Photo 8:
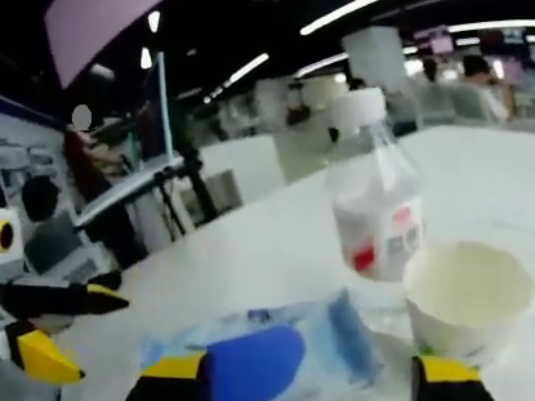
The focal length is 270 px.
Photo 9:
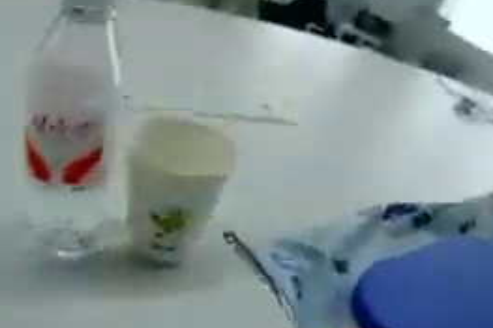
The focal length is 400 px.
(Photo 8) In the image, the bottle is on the right.
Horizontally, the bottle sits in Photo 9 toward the left.
